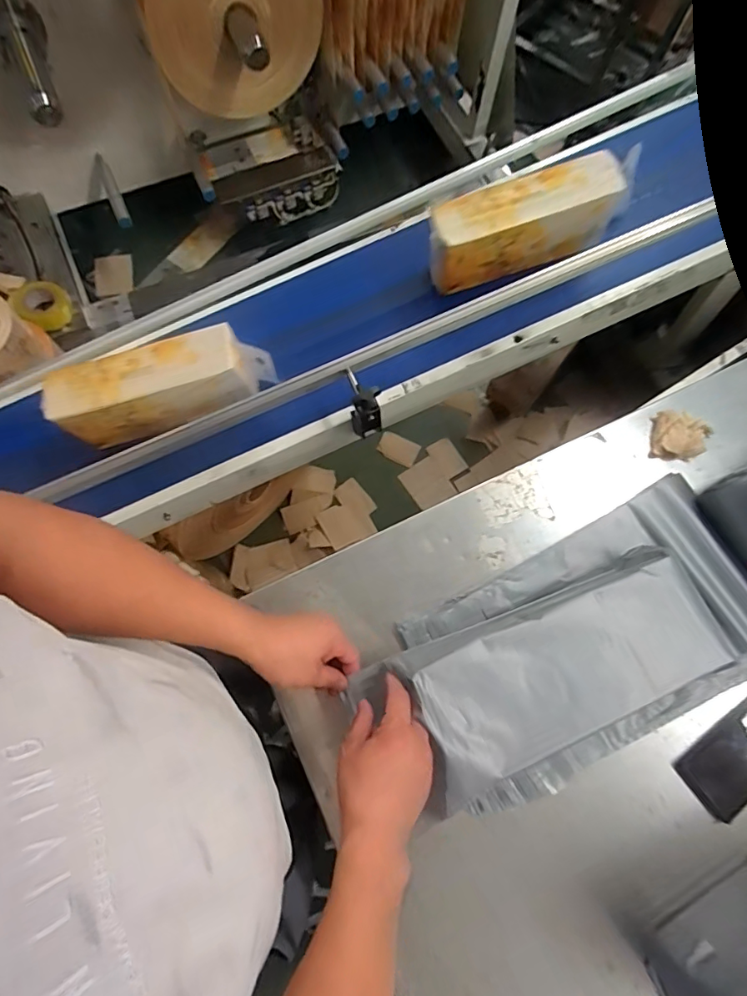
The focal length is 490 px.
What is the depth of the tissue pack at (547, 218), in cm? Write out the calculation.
Endpoints: (430, 254), (632, 186)
Physical span ≈ 38.3 cm
Span in the image = √((632 − 430)² + (254 − 186)²) = 213 px
Depth = focal length × physical span ÷ span in the image = 490 × 38.3 ÷ 213 = 88.1 cm
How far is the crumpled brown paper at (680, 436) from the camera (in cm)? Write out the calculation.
Endpoints: (649, 433), (712, 433)
Physical span ≈ 9.1 cm
Span in the image = 712 − 649 = 63 px
Depth = focal length × physical span ÷ span in the image = 490 × 9.1 ÷ 63 = 70.8 cm
